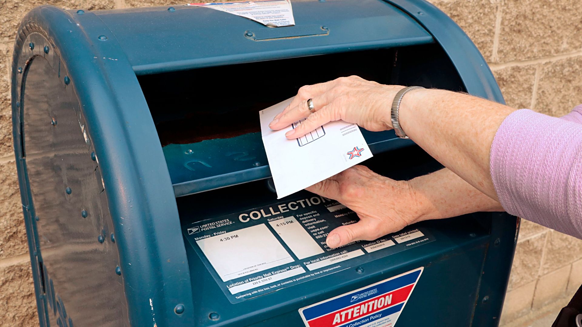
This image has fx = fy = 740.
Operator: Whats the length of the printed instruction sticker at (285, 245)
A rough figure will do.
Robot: Looks like 32 cm.
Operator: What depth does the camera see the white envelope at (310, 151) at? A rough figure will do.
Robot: It's roughly 98 cm from the lens.
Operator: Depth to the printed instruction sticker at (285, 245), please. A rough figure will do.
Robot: The printed instruction sticker at (285, 245) sits about 102 cm away.
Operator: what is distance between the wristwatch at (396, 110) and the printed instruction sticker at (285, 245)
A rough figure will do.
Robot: Around 24 cm.
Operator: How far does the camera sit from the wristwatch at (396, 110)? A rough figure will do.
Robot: Looks like 99 cm.
